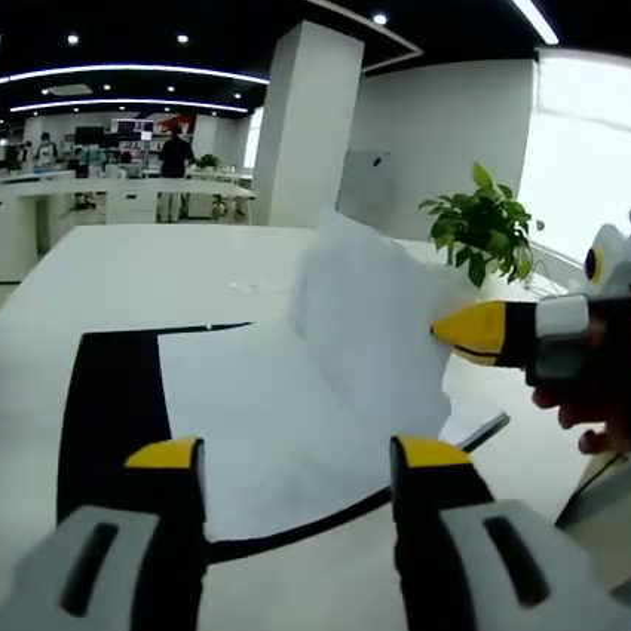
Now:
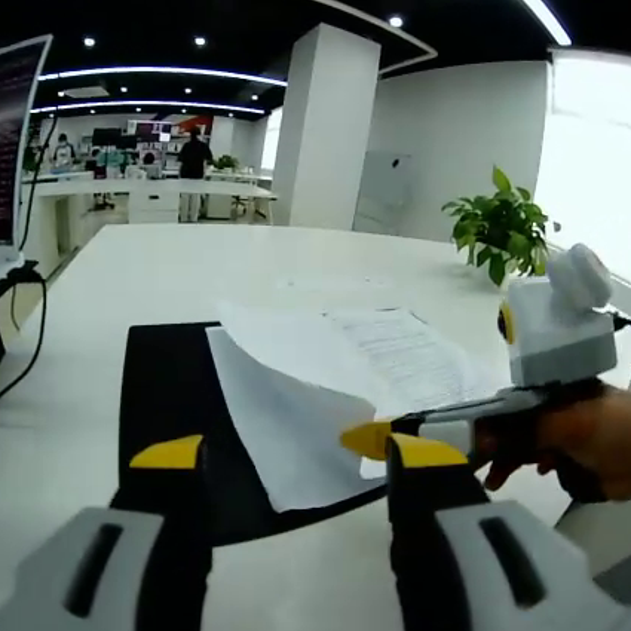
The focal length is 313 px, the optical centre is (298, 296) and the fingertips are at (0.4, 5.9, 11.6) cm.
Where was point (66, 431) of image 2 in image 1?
[15, 442]
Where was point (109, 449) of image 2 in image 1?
[52, 463]
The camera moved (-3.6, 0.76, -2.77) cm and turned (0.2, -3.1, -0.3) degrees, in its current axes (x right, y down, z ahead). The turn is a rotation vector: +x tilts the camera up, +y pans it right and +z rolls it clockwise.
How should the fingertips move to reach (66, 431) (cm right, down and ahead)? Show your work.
In image 1: (15, 442)
Lens distortion: too large to triangulate
Depth ≈ 21.3 cm
Right of the camera ≈ -21.9 cm
Down from the camera ≈ 12.7 cm
From the fingertips = (right, down, depth) − fingertips = (-21.9, 12.7, 21.3) − (0.4, 5.9, 11.6) = (-22.3, 6.8, 9.7) cm
If I closed now, would that point be between the fingertips? no
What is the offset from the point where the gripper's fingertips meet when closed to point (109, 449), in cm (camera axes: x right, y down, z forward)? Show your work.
In image 1: (52, 463)
Lens distortion: too large to triangulate
Depth ≈ 21.4 cm
Right of the camera ≈ -16.7 cm
Down from the camera ≈ 13.4 cm
From the fingertips = (right, down, depth) − fingertips = (-16.7, 13.4, 21.4) − (0.4, 5.9, 11.6) = (-17.1, 7.5, 9.8) cm
If I closed now, would that point be between the fingertips? no
